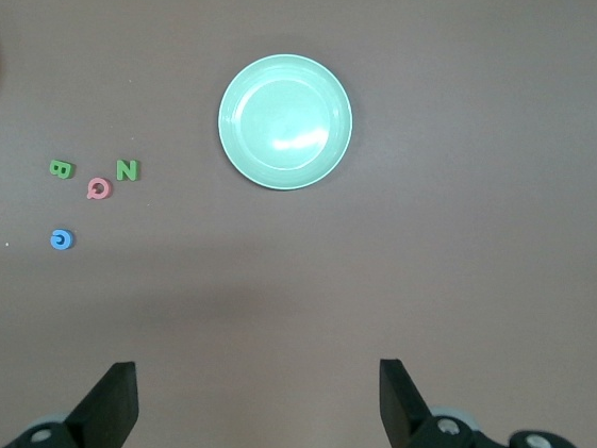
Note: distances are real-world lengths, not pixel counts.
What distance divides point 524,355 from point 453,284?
166 millimetres

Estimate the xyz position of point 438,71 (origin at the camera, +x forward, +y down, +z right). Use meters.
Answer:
(0.631, -0.233, 0.215)

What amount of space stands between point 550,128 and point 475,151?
122 mm

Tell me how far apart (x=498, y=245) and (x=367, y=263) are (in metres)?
0.21

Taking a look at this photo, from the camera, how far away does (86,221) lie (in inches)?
25.04

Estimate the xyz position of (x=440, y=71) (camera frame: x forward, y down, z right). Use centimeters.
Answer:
(63.1, -23.3, 21.6)

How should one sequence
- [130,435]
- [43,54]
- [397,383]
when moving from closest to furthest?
[397,383] → [43,54] → [130,435]

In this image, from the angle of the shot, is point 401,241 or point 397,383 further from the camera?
point 401,241

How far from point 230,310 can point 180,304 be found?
0.263ft

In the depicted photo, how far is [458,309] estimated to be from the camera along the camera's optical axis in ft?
2.17

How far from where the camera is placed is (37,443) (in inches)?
3.87

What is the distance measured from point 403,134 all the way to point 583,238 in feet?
1.08

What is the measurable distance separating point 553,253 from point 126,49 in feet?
2.42

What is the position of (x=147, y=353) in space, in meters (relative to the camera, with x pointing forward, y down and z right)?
(0.656, 0.209, -0.244)

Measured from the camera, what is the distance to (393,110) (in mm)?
634

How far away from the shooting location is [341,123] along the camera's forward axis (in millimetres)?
620

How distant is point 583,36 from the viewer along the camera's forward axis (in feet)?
2.07

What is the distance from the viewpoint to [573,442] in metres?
0.69

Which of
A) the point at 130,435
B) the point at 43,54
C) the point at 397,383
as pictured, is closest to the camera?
the point at 397,383

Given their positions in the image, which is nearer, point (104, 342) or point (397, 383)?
point (397, 383)

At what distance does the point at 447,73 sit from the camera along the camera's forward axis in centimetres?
63.1

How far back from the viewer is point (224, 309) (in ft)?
2.14

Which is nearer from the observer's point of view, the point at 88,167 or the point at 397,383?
the point at 397,383
